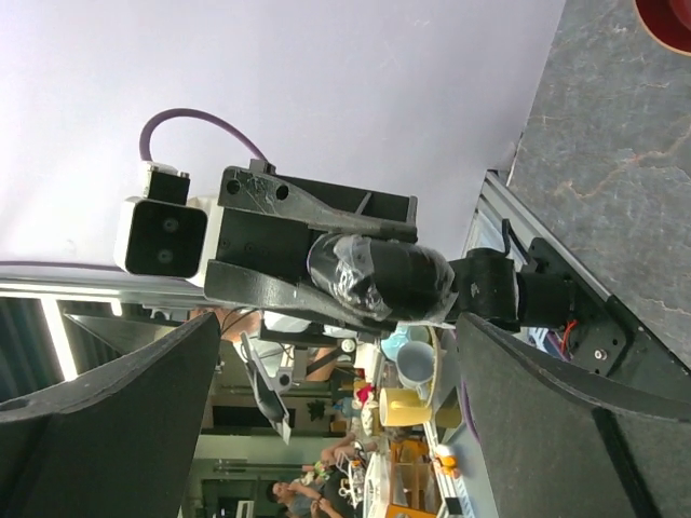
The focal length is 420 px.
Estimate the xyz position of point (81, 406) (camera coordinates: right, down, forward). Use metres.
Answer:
(-0.044, 0.025, 0.071)

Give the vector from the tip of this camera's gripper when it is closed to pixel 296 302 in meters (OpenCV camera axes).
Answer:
(-0.018, -0.002, 0.033)

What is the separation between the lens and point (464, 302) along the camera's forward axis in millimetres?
442

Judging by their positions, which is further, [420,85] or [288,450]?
[288,450]

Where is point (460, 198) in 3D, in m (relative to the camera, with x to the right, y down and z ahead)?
(0.209, -0.111, 0.754)

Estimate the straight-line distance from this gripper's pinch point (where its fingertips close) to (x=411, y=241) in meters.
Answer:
0.037

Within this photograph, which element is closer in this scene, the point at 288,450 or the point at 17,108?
the point at 17,108

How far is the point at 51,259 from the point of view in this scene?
77.9 cm

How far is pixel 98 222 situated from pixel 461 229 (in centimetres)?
65.6

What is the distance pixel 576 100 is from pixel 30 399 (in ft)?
1.898

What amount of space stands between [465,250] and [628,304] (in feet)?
1.342

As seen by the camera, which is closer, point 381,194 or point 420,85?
point 381,194

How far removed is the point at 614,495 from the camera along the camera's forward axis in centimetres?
6.5

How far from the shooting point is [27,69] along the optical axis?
60.5 cm

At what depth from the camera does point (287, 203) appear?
19.5 cm

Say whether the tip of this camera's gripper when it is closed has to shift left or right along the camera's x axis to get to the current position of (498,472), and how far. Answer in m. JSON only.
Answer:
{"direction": "right", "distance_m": 0.042}

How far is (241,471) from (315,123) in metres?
4.776

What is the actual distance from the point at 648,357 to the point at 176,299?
2.319 ft

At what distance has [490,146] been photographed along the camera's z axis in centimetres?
70.3

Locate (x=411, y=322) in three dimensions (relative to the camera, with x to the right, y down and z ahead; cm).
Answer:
(2.1, 1.9, 13.1)

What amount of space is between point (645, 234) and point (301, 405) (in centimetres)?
522.1

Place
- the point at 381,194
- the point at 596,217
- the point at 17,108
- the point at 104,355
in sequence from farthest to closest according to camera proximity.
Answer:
the point at 104,355, the point at 17,108, the point at 596,217, the point at 381,194

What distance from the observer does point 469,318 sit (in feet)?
0.432

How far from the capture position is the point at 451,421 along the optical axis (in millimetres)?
804

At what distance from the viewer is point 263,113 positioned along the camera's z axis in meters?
0.658

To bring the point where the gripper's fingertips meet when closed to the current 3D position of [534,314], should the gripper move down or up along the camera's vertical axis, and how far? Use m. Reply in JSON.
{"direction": "down", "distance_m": 0.038}

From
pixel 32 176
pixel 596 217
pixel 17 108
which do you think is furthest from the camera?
pixel 32 176
